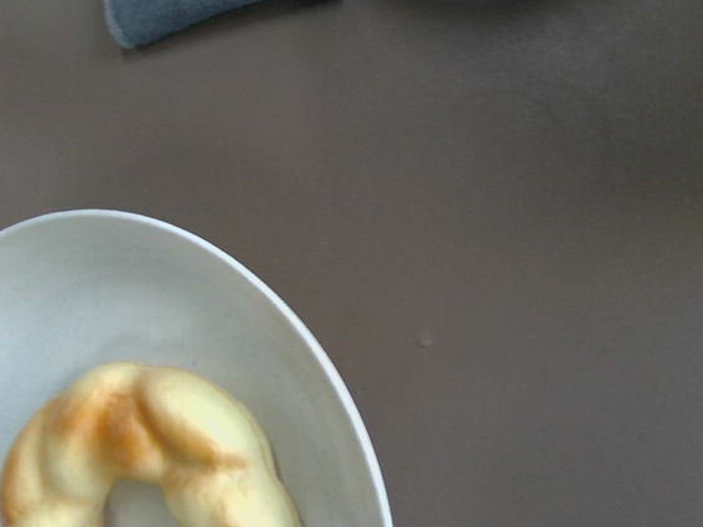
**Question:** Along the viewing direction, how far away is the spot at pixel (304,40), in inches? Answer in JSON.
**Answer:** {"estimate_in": 10.6}

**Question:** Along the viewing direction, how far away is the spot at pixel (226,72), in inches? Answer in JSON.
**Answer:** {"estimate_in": 11.0}

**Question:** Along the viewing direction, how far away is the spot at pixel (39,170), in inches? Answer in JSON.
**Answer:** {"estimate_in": 12.1}

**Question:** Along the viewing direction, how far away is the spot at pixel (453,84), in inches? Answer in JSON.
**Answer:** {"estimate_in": 9.8}

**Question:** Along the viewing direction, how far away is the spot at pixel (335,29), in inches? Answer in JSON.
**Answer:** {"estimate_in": 10.4}

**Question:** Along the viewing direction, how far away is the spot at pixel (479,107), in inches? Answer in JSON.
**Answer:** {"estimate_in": 9.7}

